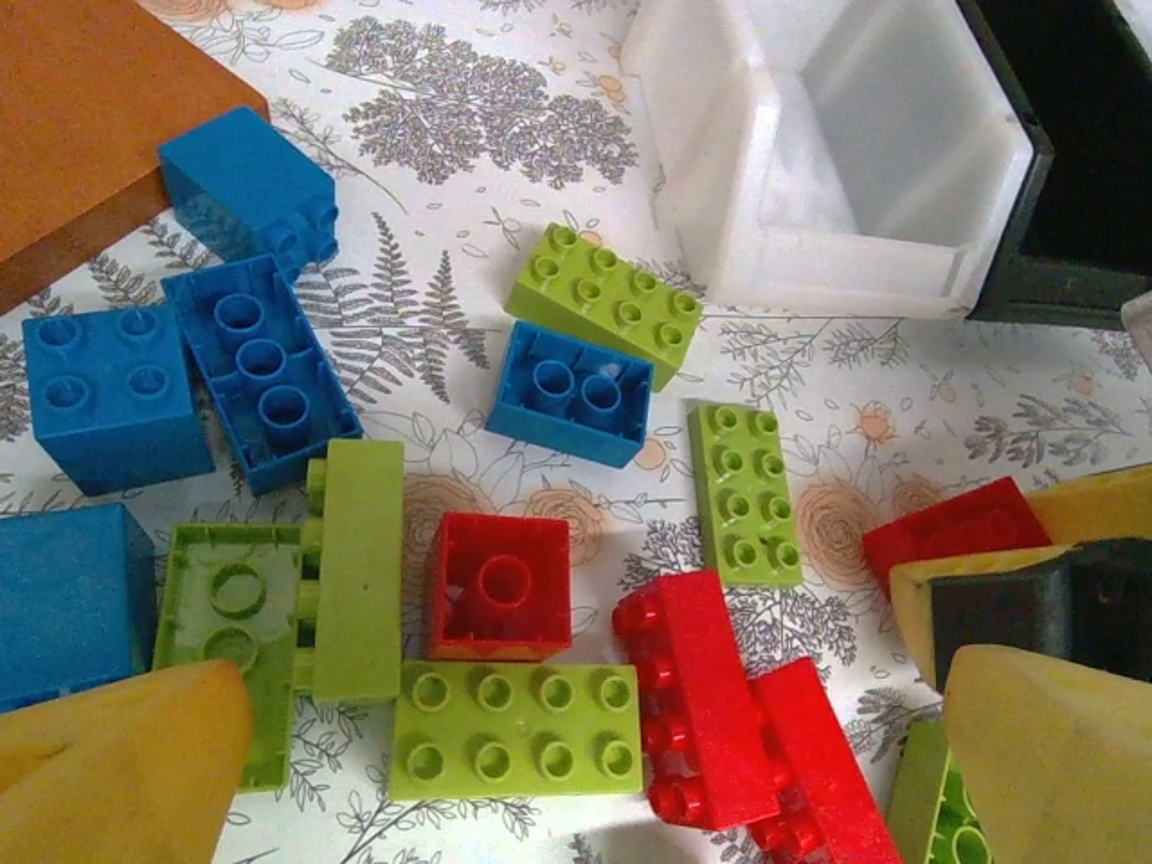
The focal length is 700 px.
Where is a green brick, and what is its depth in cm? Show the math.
Pixel: (481, 729)
Opposite edges: (395, 730), (638, 730)
Size in pixels = 638 - 395 = 243 px
Actual size ≈ 6.2 cm
Distance = focal length · actual size / size in pixels = 700 · 6.2 / 243 = 17.9 cm
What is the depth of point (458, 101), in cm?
28.8
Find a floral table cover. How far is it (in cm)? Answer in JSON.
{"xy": [474, 125], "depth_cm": 28.5}
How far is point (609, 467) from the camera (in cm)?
23.8
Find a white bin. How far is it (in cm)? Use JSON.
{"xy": [846, 152], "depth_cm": 34.5}
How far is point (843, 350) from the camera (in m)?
0.297
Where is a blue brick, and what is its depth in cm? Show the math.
Pixel: (573, 396)
Opposite edges: (503, 376), (647, 417)
Size in pixels = √((647 - 503)² + (417 - 376)²) = 150 px
Actual size ≈ 4.8 cm
Distance = focal length · actual size / size in pixels = 700 · 4.8 / 150 = 22.4 cm
